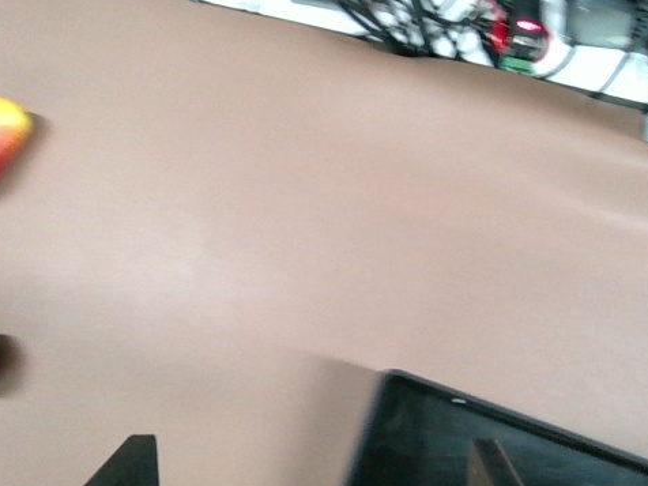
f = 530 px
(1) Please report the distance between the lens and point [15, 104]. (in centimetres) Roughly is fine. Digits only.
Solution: 58
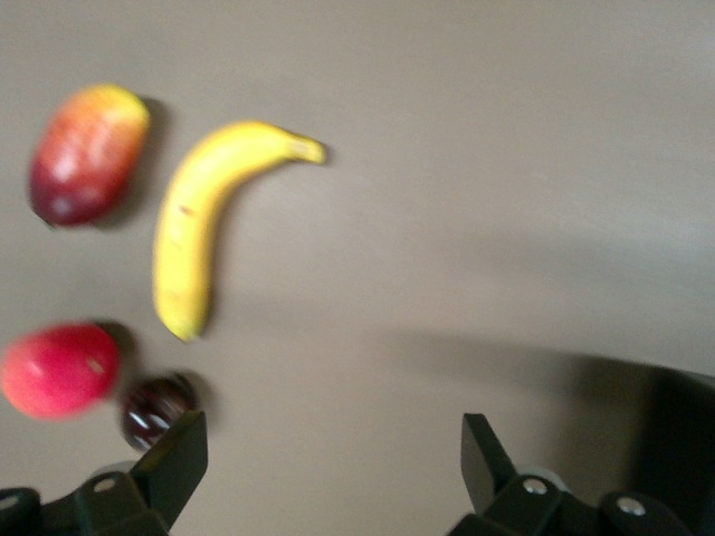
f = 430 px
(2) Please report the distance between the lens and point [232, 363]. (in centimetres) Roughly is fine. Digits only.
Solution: 37
